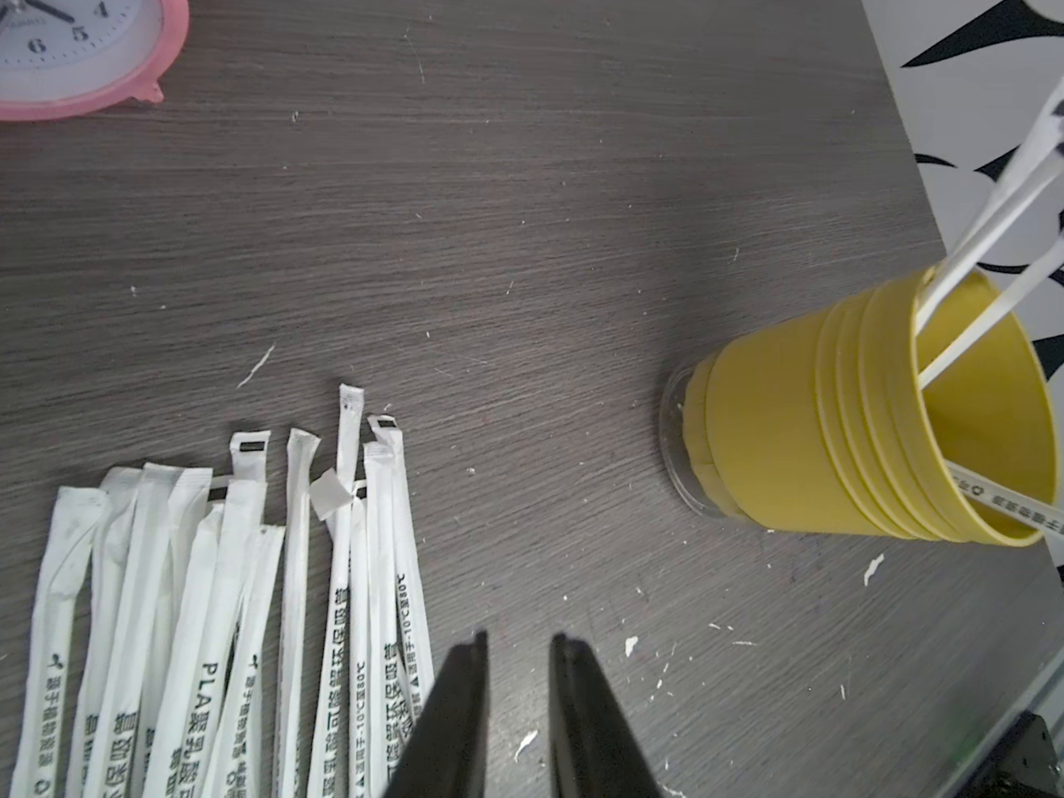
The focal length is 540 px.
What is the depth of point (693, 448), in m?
0.313
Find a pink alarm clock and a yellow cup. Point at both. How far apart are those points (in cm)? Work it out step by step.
Pink alarm clock: at (3, 14), depth ≈ 18.4 cm
Yellow cup: at (821, 442), depth ≈ 24.5 cm
Offset across the image ≈ 34.5 cm
Depth offset = 24.5 - 18.4 = 6.1 cm
Straight-line distance = sqrt(offset across the image^2 + depth offset^2) = sqrt(34.5^2 + 6.1^2) = 35.0 cm
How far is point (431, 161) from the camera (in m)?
0.307
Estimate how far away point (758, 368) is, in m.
0.280
